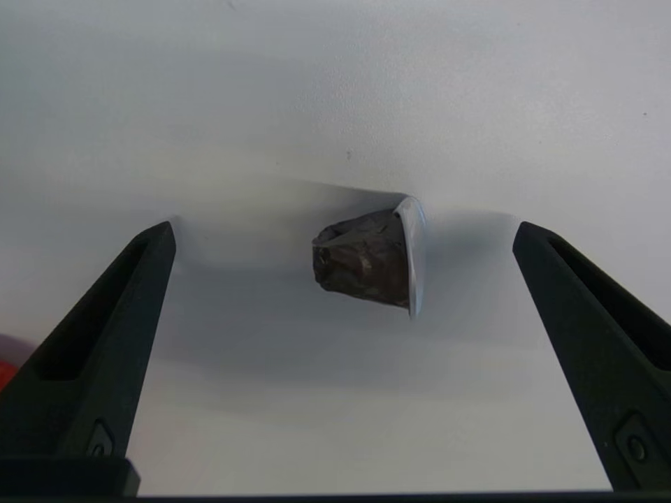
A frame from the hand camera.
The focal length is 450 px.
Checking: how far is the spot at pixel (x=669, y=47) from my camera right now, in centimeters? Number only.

12.9

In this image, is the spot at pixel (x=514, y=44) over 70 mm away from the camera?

yes

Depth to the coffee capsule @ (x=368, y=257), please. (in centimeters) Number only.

11.2

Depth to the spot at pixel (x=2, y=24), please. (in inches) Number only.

4.4

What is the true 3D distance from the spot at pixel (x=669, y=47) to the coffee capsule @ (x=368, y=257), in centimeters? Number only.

10.4

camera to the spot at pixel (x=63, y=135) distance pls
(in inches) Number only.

4.8

